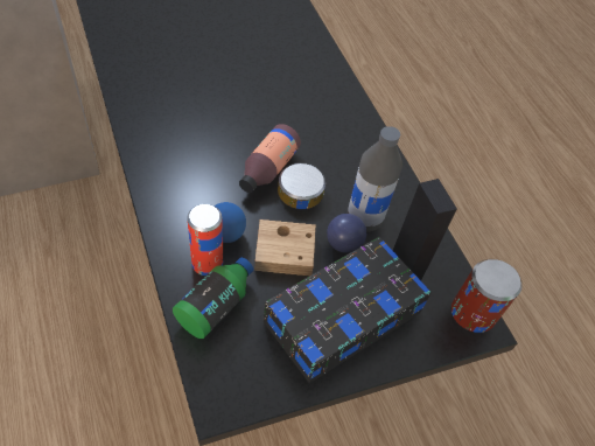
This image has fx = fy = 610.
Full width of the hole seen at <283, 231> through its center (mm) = 23
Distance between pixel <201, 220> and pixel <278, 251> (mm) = 163
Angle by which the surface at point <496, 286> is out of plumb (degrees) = 90
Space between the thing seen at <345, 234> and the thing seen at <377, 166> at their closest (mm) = 9
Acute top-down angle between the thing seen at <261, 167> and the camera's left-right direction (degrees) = 60
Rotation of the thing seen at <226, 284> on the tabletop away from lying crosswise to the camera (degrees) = 53
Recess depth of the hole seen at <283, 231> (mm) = 27
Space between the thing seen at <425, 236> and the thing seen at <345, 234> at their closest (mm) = 49
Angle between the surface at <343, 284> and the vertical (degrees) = 90
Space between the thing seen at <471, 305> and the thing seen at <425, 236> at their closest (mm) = 60
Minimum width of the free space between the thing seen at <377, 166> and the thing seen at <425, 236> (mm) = 62
